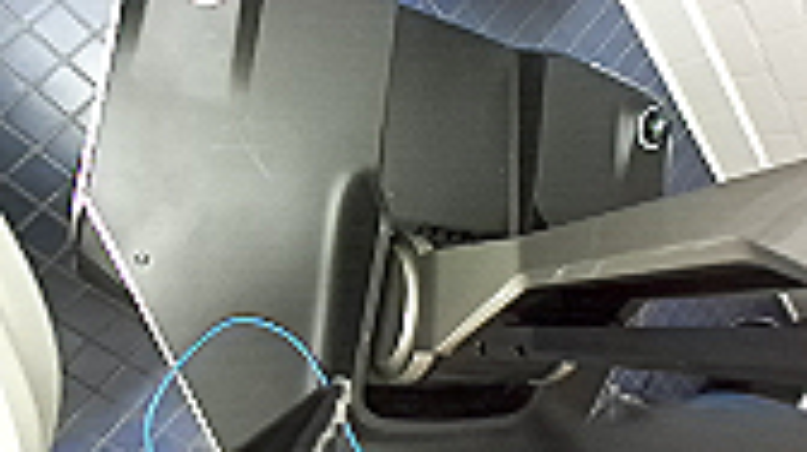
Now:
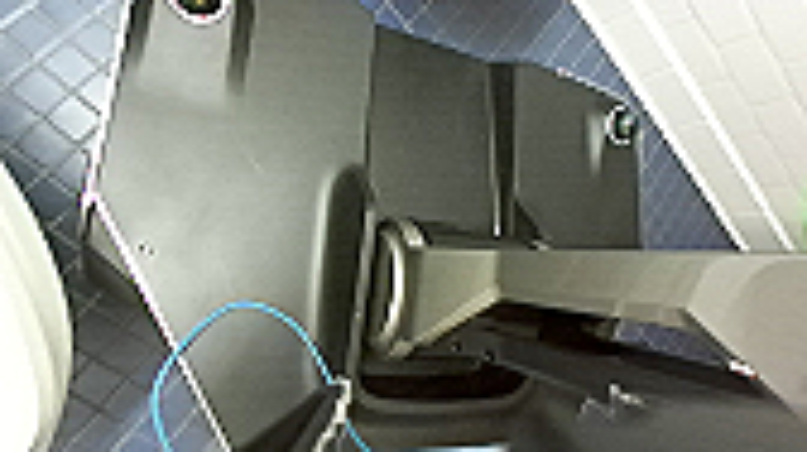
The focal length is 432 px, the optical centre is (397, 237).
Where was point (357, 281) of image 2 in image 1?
[366, 299]
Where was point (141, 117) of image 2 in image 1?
[137, 113]
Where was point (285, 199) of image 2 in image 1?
[292, 205]
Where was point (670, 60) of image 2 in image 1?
[705, 47]
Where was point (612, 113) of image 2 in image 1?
[644, 113]
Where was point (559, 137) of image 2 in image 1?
[586, 138]
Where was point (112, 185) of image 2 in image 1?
[105, 191]
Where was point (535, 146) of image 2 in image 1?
[560, 149]
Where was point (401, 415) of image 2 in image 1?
[403, 431]
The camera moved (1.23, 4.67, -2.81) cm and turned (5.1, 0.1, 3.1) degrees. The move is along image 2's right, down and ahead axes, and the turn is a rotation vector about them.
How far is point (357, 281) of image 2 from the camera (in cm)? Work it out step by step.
In image 1: (366, 299)
Lens distortion: small
Corrected for the turn = (366, 299) rotated by (-5.1, -0.1, -3.1) degrees = (369, 340)
Parallax in y = 340 - 281 = 59 px
Pixels from centre = 340 - 237 = 103 px
Depth = (focal length * move down - pixels from centre * move ahead) / parallax = (432 * 4.67 - 103 * (-2.81)) / 59 = (2017.44 - (-289.43)) / 59 = 2306.87 / 59 = 39.1 cm
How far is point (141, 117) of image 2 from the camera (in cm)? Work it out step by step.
In image 1: (137, 113)
Lens distortion: small
Corrected for the turn = (137, 113) rotated by (-5.1, -0.1, -3.1) degrees = (136, 167)
Parallax in y = 167 - 117 = 50 px
Pixels from centre = 167 - 237 = -70 px
Depth = (focal length * move down - pixels from centre * move ahead) / parallax = (432 * 4.67 - (-70) * (-2.81)) / 50 = (2017.44 - 196.7) / 50 = 1820.74 / 50 = 36.4 cm
